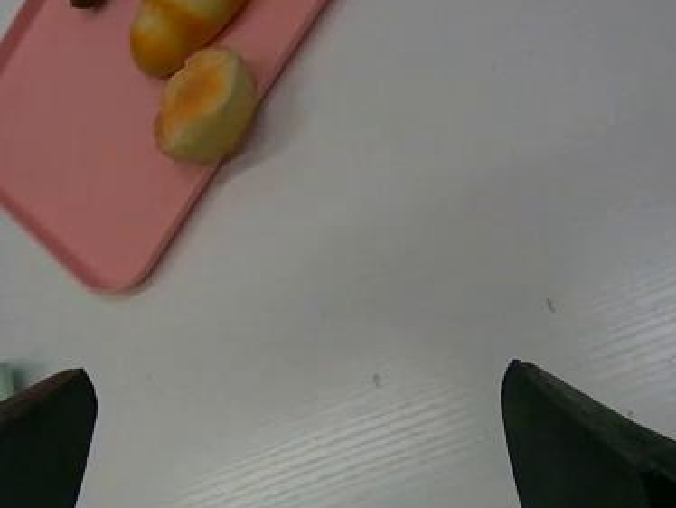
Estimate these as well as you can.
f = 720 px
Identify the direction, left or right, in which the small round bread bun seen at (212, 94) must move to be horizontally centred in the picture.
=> Right.
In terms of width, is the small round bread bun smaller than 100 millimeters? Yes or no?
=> Yes.
